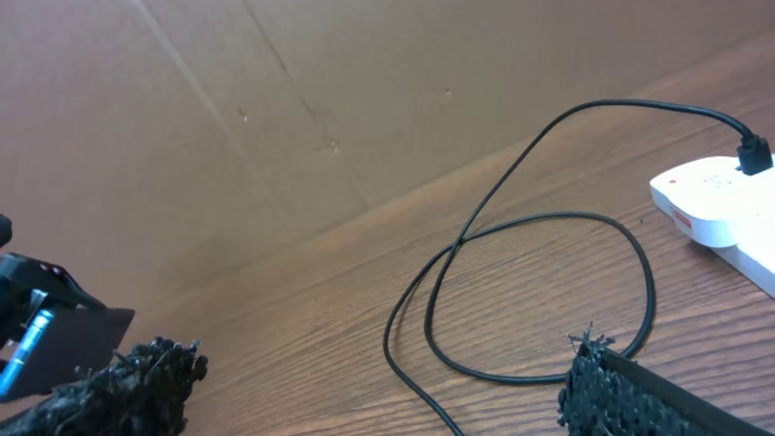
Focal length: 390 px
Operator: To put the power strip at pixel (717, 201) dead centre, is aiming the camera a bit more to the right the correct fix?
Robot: Yes
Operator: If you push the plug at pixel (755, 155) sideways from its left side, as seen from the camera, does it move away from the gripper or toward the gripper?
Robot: Away from the gripper
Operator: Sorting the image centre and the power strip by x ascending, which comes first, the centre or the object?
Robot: The centre
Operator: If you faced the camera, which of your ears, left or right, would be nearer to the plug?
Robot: Left
